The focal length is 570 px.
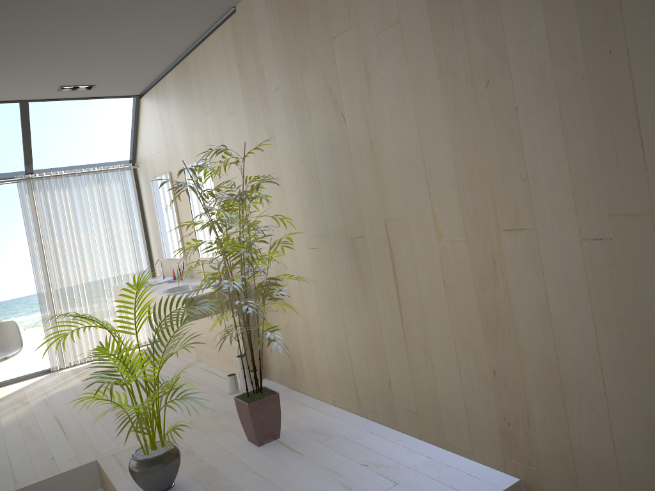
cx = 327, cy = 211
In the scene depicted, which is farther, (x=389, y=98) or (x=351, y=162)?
(x=351, y=162)

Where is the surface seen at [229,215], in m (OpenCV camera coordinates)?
(-0.53, 0.02, 3.05)

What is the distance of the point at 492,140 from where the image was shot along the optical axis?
2.28 m

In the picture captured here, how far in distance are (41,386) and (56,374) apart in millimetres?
401

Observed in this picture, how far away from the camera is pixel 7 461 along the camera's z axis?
366cm

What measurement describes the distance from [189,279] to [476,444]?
3.62 m

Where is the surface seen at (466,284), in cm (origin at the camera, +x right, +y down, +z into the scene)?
(62, 33, 253)

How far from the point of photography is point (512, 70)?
7.07ft

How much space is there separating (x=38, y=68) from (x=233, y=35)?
5.70ft

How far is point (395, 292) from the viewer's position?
2.95m

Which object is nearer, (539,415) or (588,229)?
(588,229)

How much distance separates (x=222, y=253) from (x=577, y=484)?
199 centimetres

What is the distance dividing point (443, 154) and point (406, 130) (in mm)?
260

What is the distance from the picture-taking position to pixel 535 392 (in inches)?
90.6

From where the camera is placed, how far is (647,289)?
6.09 feet

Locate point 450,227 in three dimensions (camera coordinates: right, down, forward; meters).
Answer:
(0.56, 0.07, 2.55)

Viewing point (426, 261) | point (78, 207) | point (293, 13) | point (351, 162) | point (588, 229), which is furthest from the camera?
point (78, 207)

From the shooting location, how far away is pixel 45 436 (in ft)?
13.2

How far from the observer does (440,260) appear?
2641 mm

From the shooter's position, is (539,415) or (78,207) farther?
(78,207)

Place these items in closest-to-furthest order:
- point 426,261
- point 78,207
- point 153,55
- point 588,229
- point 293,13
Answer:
point 588,229, point 426,261, point 293,13, point 153,55, point 78,207

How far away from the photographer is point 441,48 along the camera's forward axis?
7.99 ft

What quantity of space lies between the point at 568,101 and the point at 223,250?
5.98ft
